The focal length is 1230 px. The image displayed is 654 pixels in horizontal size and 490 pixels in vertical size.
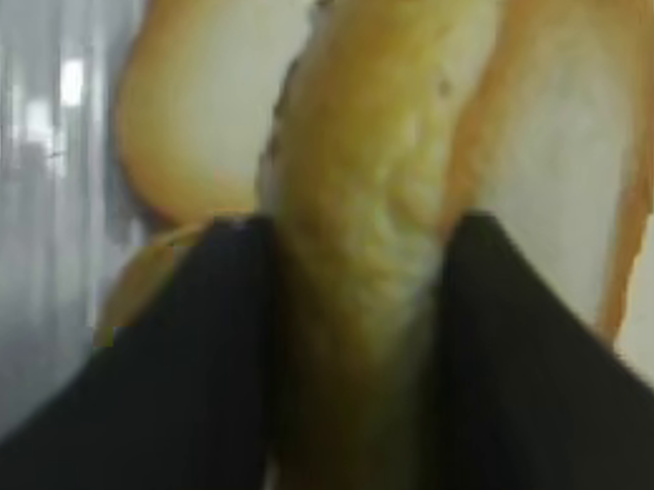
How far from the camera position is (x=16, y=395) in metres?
0.332

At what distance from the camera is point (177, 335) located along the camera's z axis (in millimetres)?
95

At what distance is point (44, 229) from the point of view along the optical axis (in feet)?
1.100

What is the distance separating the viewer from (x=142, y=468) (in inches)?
3.03

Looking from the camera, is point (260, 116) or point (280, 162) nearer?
point (280, 162)

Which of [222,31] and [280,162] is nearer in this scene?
[280,162]

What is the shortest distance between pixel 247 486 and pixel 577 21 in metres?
0.063

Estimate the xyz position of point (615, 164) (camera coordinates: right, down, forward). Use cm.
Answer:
(3.6, -1.0, 15.6)

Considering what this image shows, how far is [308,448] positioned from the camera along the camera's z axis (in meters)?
0.116

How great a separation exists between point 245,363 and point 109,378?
0.015m

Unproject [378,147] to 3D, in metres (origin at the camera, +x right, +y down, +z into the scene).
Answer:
(0.004, -0.008, 0.107)

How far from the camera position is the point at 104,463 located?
0.078 meters

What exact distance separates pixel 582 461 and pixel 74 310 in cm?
26.9

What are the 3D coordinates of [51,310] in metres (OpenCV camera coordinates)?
(-0.073, 0.017, 0.333)

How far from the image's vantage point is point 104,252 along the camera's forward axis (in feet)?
1.095

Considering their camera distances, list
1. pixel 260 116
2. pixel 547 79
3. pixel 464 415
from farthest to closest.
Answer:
pixel 260 116
pixel 547 79
pixel 464 415

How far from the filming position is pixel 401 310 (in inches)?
4.22

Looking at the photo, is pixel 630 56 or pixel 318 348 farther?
pixel 630 56

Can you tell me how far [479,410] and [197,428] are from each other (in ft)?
0.075

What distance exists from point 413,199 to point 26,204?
9.72 inches

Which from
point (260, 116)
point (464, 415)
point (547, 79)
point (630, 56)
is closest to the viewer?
point (464, 415)

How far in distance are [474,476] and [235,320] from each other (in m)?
0.022

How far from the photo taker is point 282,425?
118mm
